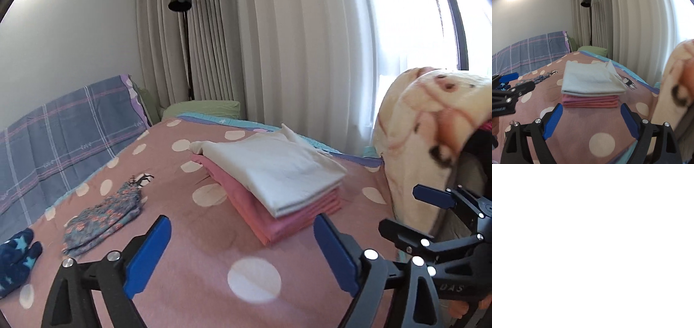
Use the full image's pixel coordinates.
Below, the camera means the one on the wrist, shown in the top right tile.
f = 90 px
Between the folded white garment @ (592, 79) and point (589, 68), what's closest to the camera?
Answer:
Should be the folded white garment @ (592, 79).
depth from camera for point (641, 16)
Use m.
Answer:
0.520 m.
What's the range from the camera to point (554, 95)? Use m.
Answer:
0.294 m from the camera.
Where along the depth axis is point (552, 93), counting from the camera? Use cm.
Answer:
Estimated at 30.0 cm.
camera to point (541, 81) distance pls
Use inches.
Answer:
15.4 in, roughly.
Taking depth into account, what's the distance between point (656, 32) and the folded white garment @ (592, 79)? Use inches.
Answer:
About 28.4 in, straight-line.
